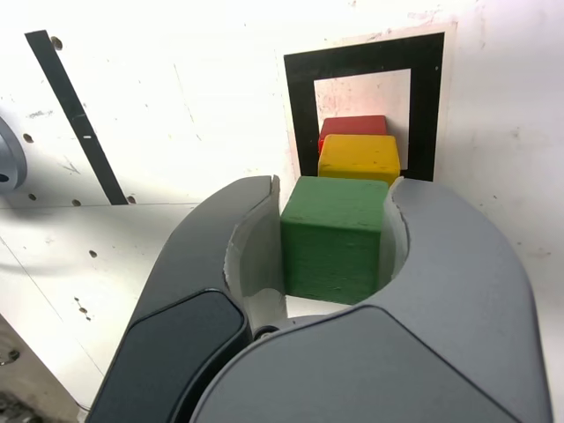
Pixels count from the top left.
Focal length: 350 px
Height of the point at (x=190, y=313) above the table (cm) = 20
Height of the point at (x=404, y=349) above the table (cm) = 20
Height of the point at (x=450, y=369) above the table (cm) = 21
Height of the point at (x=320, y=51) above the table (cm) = 0
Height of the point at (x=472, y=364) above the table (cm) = 20
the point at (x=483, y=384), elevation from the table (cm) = 21
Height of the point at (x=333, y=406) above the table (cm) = 21
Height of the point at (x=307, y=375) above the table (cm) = 21
